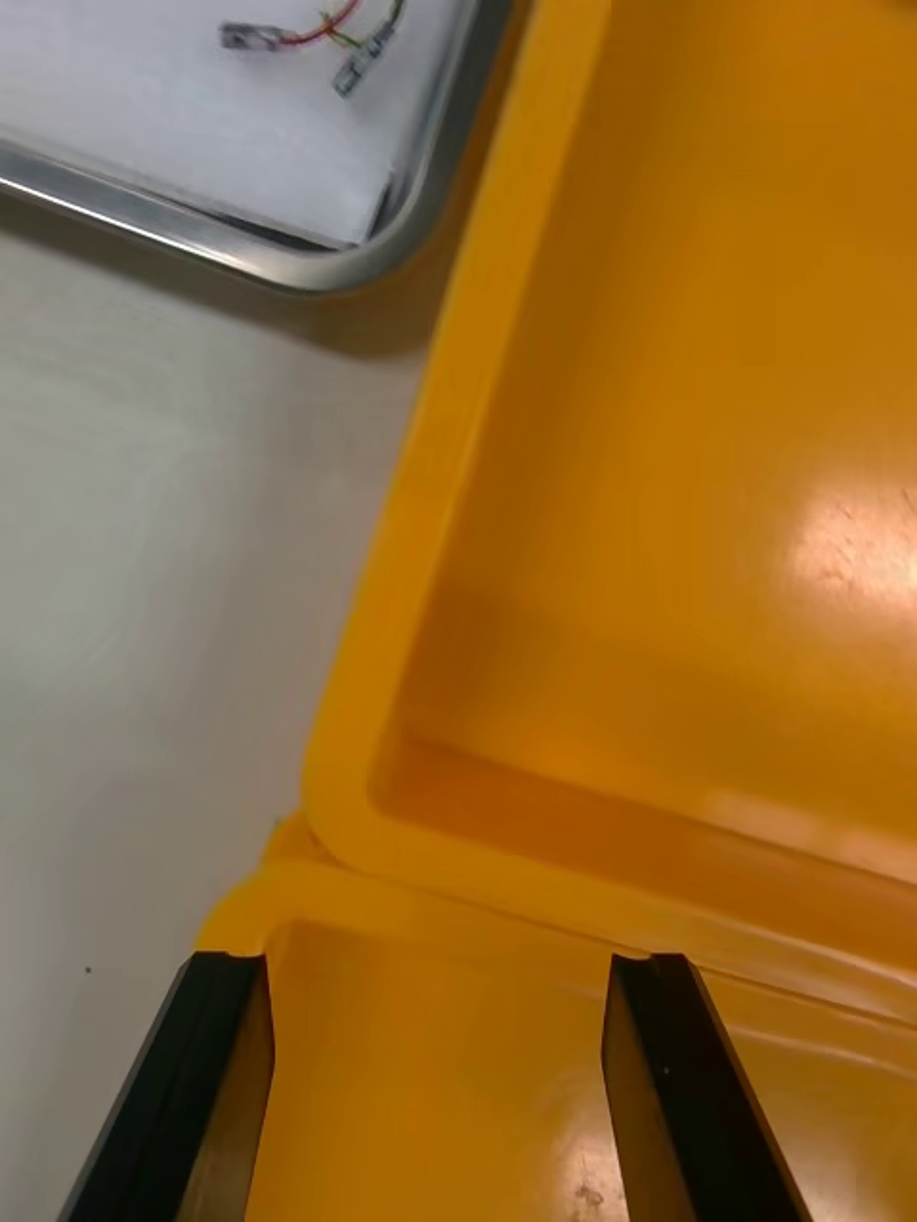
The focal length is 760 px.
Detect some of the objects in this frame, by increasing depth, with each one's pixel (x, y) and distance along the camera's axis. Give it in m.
1. metal tray: [419, 188], 0.216 m
2. wire connector: [234, 35], 0.226 m
3. white paper sheet: [140, 90], 0.227 m
4. wire connector: [367, 54], 0.229 m
5. yellow plastic tray: [629, 653], 0.246 m
6. yellow plastic tray: [436, 1058], 0.255 m

